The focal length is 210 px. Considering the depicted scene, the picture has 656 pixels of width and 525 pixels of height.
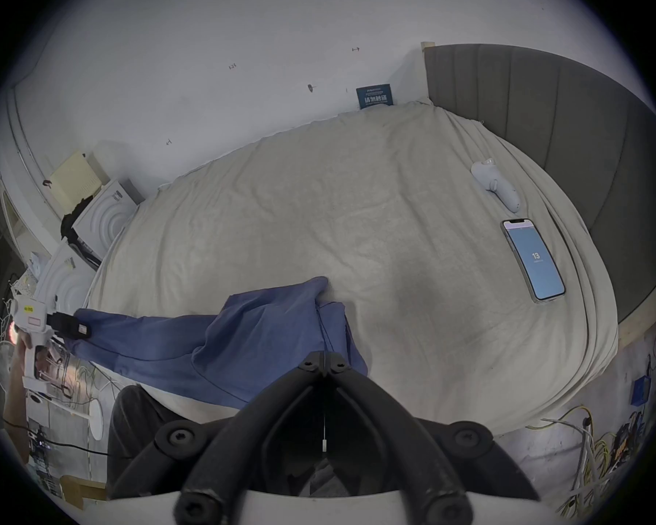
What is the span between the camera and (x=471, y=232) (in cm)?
26.8

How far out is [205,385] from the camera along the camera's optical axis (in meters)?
0.23

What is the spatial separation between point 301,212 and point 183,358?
346 millimetres

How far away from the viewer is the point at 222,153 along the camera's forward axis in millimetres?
1081

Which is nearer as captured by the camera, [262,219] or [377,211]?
[377,211]

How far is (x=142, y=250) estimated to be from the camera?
0.56 m

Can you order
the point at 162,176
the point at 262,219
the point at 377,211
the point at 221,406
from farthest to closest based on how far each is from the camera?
the point at 162,176
the point at 262,219
the point at 377,211
the point at 221,406

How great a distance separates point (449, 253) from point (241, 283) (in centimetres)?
33.2

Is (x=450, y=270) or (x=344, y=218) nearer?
(x=450, y=270)

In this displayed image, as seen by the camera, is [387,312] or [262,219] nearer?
[387,312]

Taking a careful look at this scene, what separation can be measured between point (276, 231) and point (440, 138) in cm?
48.6

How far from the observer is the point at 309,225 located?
0.37 metres

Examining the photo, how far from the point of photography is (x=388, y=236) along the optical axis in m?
0.31

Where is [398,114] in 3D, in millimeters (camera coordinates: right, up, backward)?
(280, 586, -654)

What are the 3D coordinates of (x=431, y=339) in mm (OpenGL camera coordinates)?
(119, -87, -209)

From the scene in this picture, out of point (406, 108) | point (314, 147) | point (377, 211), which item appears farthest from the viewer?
point (406, 108)

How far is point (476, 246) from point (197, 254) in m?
0.55

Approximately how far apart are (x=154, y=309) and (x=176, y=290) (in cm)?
8.2

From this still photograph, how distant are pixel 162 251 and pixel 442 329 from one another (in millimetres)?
696

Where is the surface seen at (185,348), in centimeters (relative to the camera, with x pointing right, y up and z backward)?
(-23.3, -14.0, -26.9)

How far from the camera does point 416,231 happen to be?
0.986ft

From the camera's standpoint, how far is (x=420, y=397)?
0.579 ft

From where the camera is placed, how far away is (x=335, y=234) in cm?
34.3
